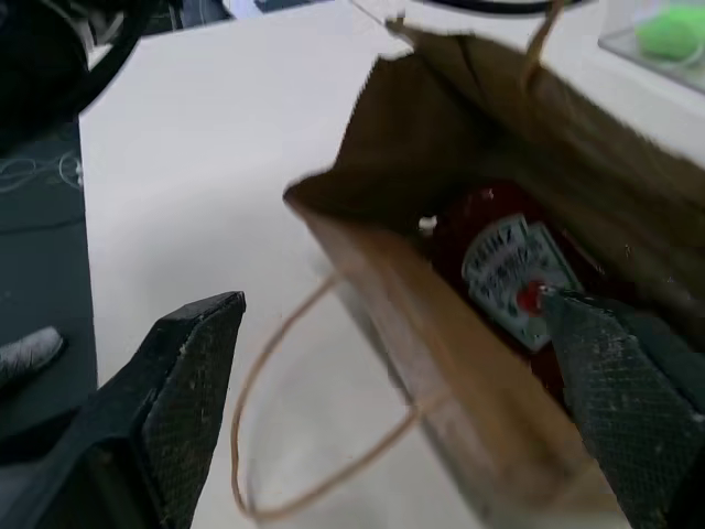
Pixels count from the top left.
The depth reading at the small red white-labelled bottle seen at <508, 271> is 22.1cm.
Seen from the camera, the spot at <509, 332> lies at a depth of 22.0cm.
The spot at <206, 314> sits 8.0cm from the camera.
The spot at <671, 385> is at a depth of 6.2cm.
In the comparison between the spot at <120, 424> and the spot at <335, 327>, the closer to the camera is the spot at <120, 424>.
